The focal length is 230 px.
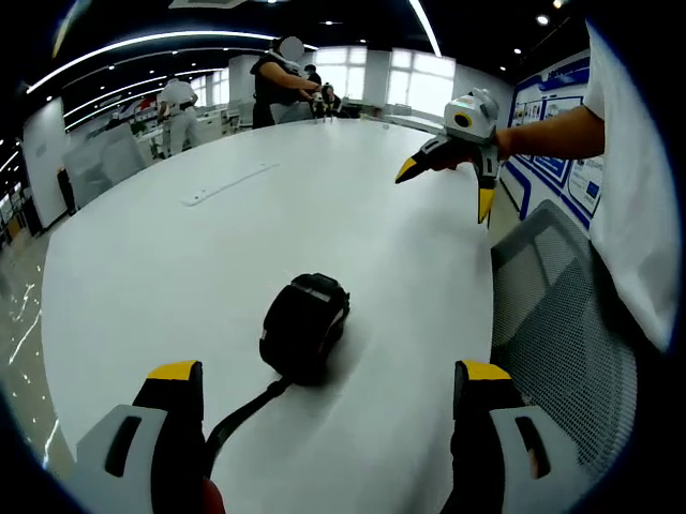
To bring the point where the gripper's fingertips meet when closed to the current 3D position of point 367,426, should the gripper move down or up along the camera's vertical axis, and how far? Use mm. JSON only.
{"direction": "down", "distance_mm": 86}

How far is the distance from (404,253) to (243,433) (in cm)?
31.2

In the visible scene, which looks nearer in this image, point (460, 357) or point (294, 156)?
point (460, 357)

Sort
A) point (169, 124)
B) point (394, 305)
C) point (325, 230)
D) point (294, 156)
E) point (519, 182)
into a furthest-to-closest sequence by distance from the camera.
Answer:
point (519, 182)
point (169, 124)
point (294, 156)
point (325, 230)
point (394, 305)

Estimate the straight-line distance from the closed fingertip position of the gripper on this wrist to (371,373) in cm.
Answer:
9.9

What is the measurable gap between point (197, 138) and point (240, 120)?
2035 millimetres

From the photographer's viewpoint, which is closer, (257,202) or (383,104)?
(257,202)

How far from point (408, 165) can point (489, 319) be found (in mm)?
259

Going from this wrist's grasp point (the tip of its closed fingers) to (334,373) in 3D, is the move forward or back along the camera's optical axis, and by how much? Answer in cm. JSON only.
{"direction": "forward", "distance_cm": 7.9}

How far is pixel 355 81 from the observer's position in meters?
4.29

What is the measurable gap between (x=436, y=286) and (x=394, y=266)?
0.07m

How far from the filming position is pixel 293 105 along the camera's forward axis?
4.231ft

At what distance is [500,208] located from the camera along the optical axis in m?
2.26

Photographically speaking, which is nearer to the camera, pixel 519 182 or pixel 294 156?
pixel 294 156

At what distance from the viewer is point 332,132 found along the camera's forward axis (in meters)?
1.06

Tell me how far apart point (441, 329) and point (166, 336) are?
319 mm

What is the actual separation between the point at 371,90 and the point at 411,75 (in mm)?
1062

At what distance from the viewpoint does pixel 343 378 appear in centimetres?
19.1

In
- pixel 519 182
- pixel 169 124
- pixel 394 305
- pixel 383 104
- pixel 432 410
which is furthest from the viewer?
pixel 383 104

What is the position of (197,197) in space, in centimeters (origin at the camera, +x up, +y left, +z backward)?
(14.2, 32.3, -43.5)

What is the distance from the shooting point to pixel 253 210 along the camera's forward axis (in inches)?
15.78

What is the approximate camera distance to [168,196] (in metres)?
0.45

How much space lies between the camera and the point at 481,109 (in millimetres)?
213

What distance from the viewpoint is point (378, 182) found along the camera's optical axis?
54.8 cm

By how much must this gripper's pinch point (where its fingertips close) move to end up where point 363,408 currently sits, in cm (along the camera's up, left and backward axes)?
(-7.4, -1.9, -5.3)

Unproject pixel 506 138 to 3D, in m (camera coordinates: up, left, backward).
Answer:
(0.196, -0.272, -0.252)

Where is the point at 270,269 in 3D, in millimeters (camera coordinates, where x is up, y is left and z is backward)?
(-13, 90, -291)
